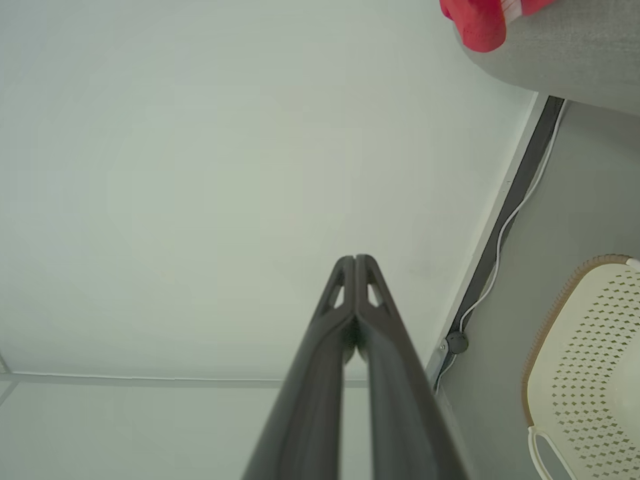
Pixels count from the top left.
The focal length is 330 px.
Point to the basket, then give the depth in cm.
[592, 333], 38.8 cm
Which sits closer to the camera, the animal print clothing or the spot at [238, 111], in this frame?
I can't spot any animal print clothing.
